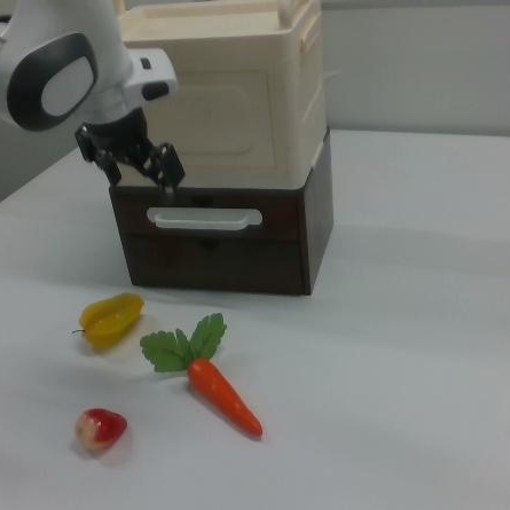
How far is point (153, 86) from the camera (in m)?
0.81
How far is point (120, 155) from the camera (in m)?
0.92
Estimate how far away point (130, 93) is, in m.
0.81
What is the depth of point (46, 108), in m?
0.70
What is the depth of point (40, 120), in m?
0.72
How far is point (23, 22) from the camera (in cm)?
69.1
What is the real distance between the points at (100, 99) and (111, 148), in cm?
8.5
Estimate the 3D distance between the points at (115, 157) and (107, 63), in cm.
18.0
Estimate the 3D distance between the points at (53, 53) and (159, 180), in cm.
26.1
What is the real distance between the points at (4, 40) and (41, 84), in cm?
6.2
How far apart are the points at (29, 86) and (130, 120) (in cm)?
17.7
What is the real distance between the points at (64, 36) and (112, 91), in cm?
10.0
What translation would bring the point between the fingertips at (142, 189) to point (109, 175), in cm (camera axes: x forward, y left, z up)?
-0.6, 4.6, 1.9
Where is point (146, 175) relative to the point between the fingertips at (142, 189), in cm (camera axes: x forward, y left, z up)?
-7.0, -1.3, 1.0
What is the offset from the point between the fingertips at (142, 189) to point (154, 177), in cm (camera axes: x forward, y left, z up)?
-6.8, -2.3, 0.8
